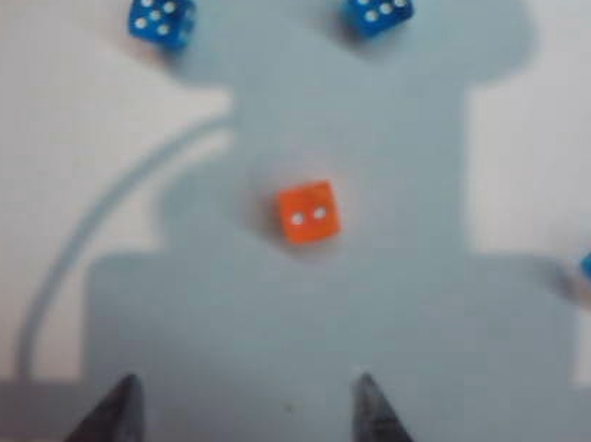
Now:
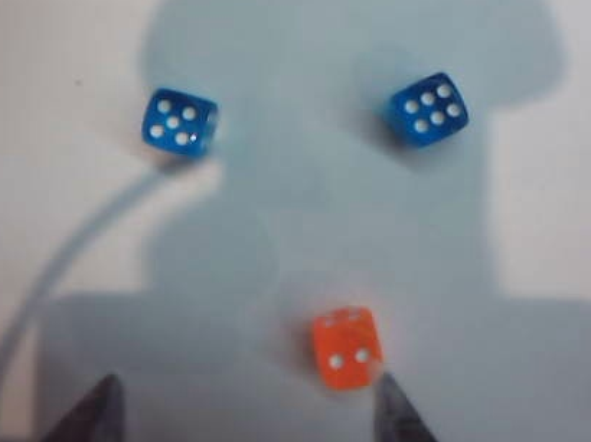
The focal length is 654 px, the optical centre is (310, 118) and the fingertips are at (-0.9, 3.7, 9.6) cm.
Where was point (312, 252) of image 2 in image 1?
[278, 133]
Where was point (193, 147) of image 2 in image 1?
[172, 38]
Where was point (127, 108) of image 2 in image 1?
[114, 6]
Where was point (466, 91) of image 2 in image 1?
out of view
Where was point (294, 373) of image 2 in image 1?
[263, 237]
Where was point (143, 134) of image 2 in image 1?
[128, 27]
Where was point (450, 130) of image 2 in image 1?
[396, 19]
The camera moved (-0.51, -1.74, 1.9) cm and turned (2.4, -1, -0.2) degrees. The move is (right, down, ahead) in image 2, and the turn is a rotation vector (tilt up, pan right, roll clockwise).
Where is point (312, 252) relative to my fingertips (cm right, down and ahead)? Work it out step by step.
Same point in image 1: (278, 133)
Lens distortion: small
With the camera's turn undone = (278, 133) rotated by (-2.4, 1, 0.2) degrees = (289, 160)
Parallax in y = 160 − 252 = -92 px
Pixels from centre = 160 − 118 = 42 px
Depth = (focal length × move down − pixels from centre × move ahead) / parallax = (654 × (-1.74) − 42 × 1.9) / (-92) = (-1137.96 − 79.8) / (-92) = -1217.76 / (-92) = 13.2 cm
Right of the camera = (x − centre x) × depth / focal length = (312 − 310) × 13.2 / 654 = 0.0 cm
Down from the camera = (y − centre y) × depth / focal length = (252 − 118) × 13.2 / 654 = 2.7 cm
From the fingertips = (right, down, depth) − fingertips = (0.0, 2.7, 13.2) − (-0.9, 3.7, 9.6) = (0.9, -1.0, 3.6) cm
Between the fingers? no
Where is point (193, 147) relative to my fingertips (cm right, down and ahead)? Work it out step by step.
Same point in image 1: (172, 38)
Lens distortion: small
With the camera's turn undone = (172, 38) rotated by (-2.4, 1, 0.2) degrees = (185, 65)
Parallax in y = 65 − 147 = -82 px
Pixels from centre = 65 − 118 = -53 px
Depth = (focal length × move down − pixels from centre × move ahead) / parallax = (654 × (-1.74) − (-53) × 1.9) / (-82) = (-1137.96 − (-100.7)) / (-82) = -1037.26 / (-82) = 12.6 cm
Right of the camera = (x − centre x) × depth / focal length = (193 − 310) × 12.6 / 654 = -2.3 cm
Down from the camera = (y − centre y) × depth / focal length = (147 − 118) × 12.6 / 654 = 0.6 cm
From the fingertips = (right, down, depth) − fingertips = (-2.3, 0.6, 12.6) − (-0.9, 3.7, 9.6) = (-1.4, -3.1, 3.0) cm
Between the fingers? no
